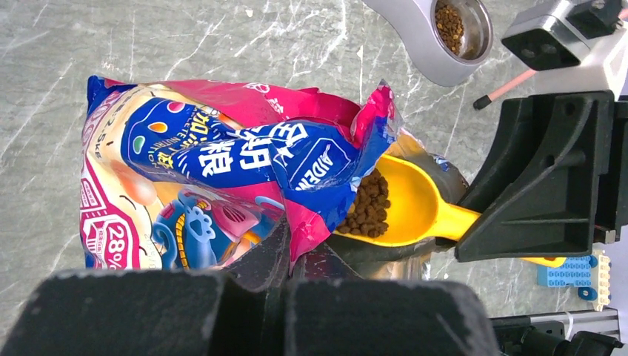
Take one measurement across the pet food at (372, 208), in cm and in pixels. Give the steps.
Physical span ~ 4.3 cm
Opposite edges: (358, 235), (387, 181)
Span in pixels = sqrt((387 - 358)**2 + (235 - 181)**2) = 61 px
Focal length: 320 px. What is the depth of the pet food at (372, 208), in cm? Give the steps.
Distance from the camera = focal length * physical span / span in pixels = 320 * 4.3 / 61 = 22.6 cm
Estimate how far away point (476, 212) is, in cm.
22.0
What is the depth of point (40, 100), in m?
0.344
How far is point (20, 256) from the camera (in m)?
0.326
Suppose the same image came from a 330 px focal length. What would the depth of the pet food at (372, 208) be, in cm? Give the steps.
Distance from the camera = focal length * physical span / span in pixels = 330 * 4.3 / 61 = 23.3 cm
